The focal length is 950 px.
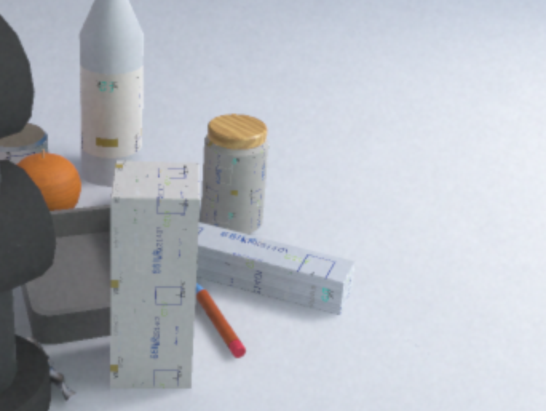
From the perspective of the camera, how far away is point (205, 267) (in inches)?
39.83

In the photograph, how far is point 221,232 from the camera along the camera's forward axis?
102.8cm

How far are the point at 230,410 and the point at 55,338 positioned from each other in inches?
7.28

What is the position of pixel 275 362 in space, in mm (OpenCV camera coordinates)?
(2, 147, 908)

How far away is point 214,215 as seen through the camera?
1.08 m

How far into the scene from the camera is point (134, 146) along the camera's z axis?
1.17 m

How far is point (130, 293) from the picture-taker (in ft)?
2.66

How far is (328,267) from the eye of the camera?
3.224 ft

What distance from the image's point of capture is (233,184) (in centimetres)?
105.9

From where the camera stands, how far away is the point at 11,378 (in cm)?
80.0

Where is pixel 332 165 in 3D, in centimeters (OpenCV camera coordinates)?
(8.0, -5.4, 128.0)
